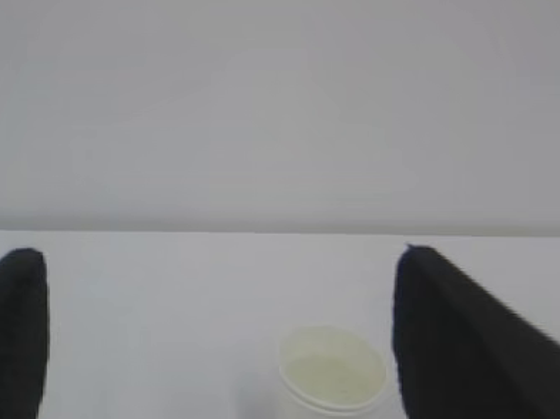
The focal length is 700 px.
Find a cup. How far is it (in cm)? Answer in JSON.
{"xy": [331, 398], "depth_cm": 40.8}
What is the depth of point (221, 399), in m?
0.500
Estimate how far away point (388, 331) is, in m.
0.585
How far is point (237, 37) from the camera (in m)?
0.632
